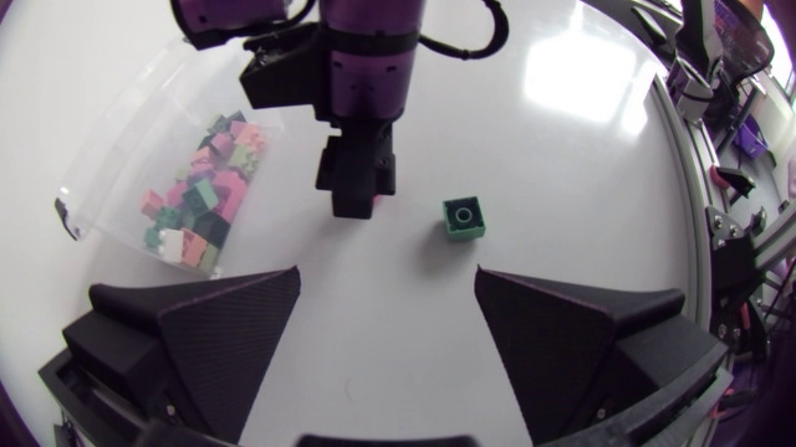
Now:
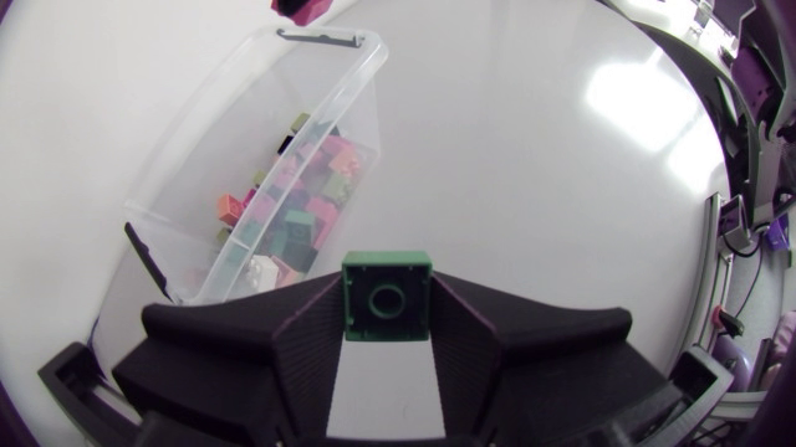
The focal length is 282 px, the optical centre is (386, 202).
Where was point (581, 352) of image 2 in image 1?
on the gripper
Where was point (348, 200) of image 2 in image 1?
[256, 172]
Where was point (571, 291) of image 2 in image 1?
[518, 194]
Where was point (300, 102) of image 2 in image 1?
[213, 106]
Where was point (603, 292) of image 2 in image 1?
[562, 187]
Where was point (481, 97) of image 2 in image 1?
hidden
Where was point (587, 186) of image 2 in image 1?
[502, 100]
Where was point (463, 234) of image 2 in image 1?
hidden
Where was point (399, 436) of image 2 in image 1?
[350, 430]
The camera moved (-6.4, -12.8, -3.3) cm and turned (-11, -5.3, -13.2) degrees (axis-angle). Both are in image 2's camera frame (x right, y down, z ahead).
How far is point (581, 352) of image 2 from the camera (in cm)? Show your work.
Match in image 1: it moves with the camera, so can't triangulate
Estimated depth ≈ 3.9 cm
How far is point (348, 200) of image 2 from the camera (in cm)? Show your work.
Match in image 1: (256, 172)
Lens distortion: too large to triangulate
Estimated depth ≈ 36.2 cm
